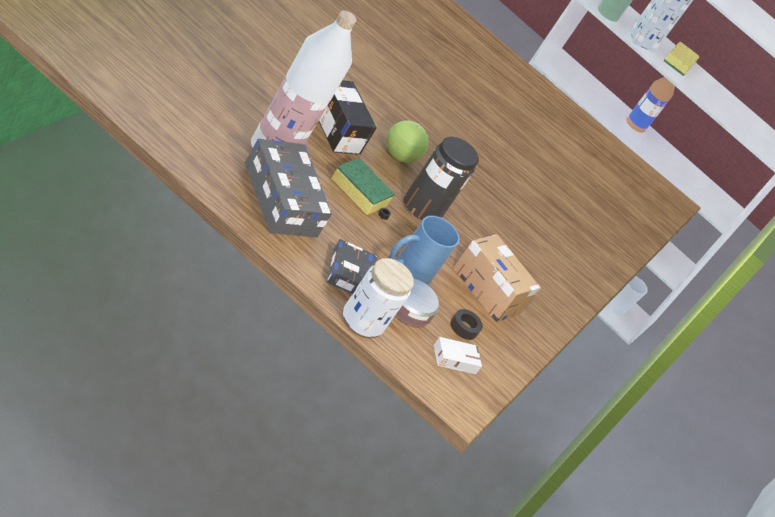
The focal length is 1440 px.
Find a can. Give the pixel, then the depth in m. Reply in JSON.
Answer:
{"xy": [419, 305], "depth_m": 2.406}

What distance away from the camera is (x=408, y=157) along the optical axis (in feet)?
8.835

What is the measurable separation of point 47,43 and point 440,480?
1.484 metres

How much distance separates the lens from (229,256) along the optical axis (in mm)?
3619

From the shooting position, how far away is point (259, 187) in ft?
8.046

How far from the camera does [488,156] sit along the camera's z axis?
9.455 ft

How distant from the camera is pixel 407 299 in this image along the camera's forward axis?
240.3cm

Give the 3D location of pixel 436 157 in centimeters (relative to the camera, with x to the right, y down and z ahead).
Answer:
(8.7, -18.0, 255.5)

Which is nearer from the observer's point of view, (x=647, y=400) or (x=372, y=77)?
(x=372, y=77)

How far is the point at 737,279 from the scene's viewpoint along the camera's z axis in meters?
1.926

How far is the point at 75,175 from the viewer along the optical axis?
3560mm

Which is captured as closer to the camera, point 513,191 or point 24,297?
point 513,191

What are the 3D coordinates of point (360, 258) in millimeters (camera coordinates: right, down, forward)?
(-46, -1, 2432)

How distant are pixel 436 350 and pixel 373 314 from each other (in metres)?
0.151

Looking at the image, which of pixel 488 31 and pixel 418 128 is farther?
pixel 488 31

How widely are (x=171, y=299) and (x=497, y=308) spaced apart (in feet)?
3.765

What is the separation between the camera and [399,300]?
228.9 cm

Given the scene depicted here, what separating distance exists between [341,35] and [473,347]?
565mm

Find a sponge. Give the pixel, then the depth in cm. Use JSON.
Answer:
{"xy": [362, 186], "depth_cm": 256.4}
